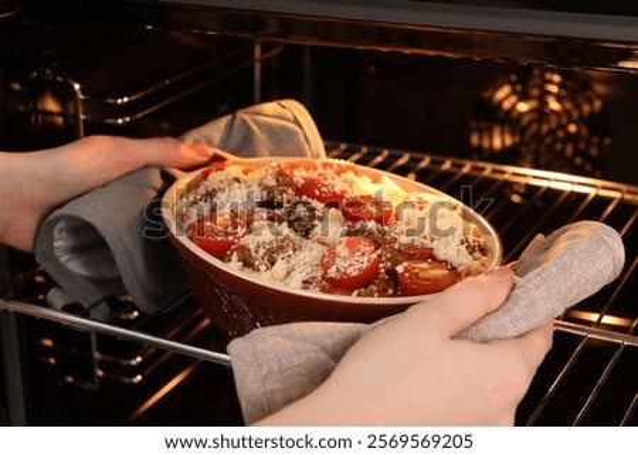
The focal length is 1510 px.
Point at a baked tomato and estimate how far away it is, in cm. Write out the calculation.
Pixel: (426, 277)
Edges: (397, 278), (458, 275)
Apparent size = √((458 - 397)² + (278 - 275)²) = 61 px
Real size ≈ 4.0 cm
Distance = focal length × real size / apparent size = 1510 × 4.0 / 61 = 99.0 cm
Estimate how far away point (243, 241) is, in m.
1.018
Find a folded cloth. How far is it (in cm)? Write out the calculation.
Pixel: (525, 309)
Edges: (236, 383), (624, 253)
Apparent size = √((624 - 236)² + (383 - 253)²) = 409 px
Real size ≈ 24.9 cm
Distance = focal length × real size / apparent size = 1510 × 24.9 / 409 = 91.9 cm
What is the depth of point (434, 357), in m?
0.875
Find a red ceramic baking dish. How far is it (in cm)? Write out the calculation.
Pixel: (275, 299)
Edges: (187, 274), (499, 262)
Apparent size = √((499 - 187)² + (274 - 262)²) = 312 px
Real size ≈ 20.7 cm
Distance = focal length × real size / apparent size = 1510 × 20.7 / 312 = 100.2 cm
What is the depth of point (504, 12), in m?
0.916
